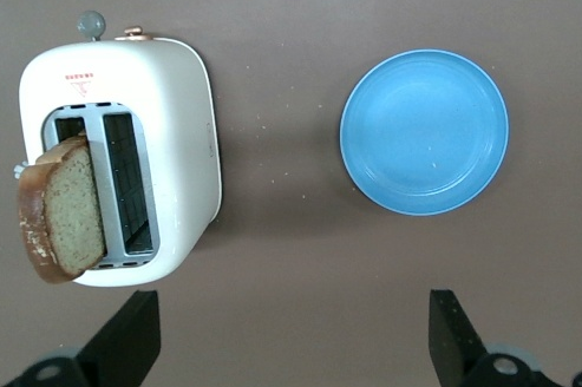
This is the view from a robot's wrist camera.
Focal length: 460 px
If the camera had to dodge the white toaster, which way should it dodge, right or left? right
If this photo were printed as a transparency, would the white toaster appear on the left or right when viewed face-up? left
